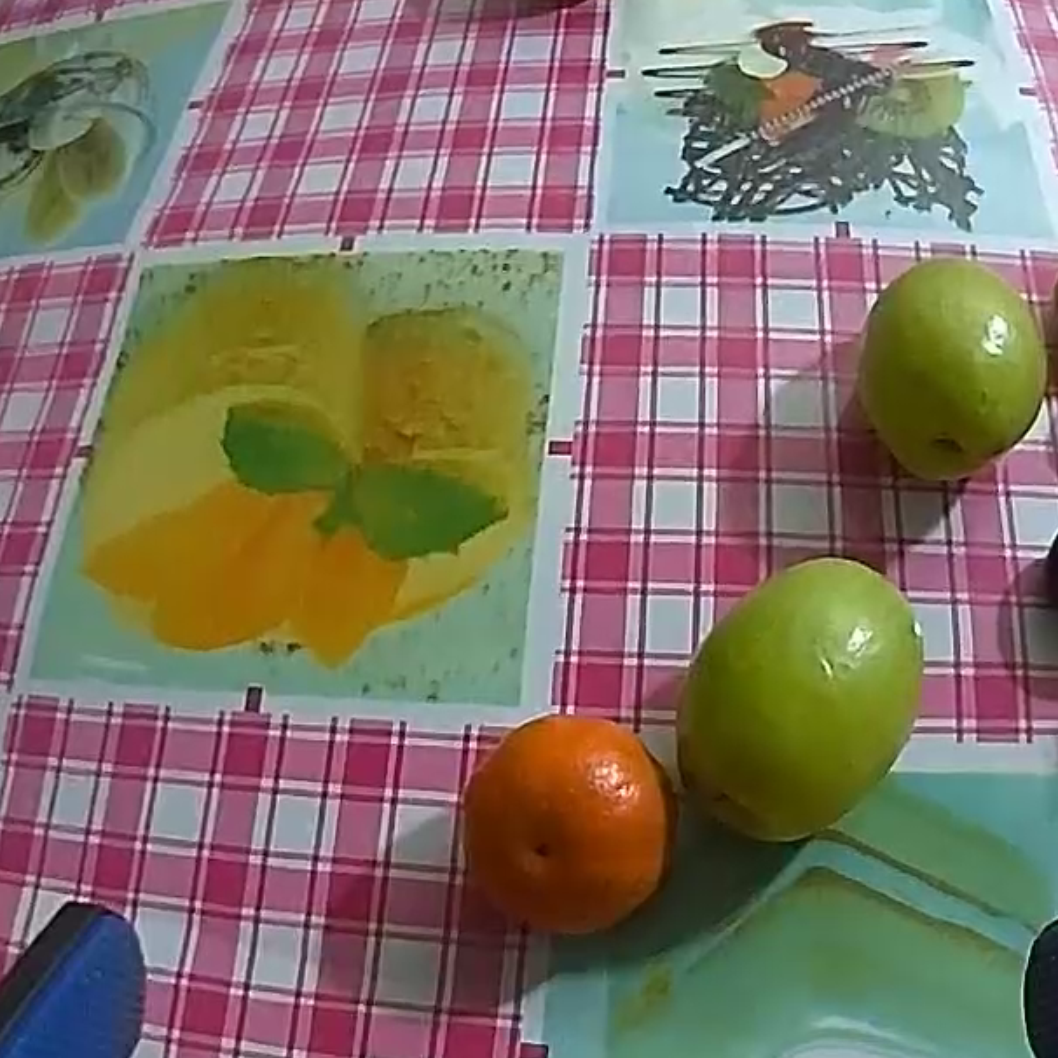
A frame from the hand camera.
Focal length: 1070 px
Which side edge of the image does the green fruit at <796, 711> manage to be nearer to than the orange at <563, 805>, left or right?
right
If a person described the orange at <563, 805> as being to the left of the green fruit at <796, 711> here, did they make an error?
no
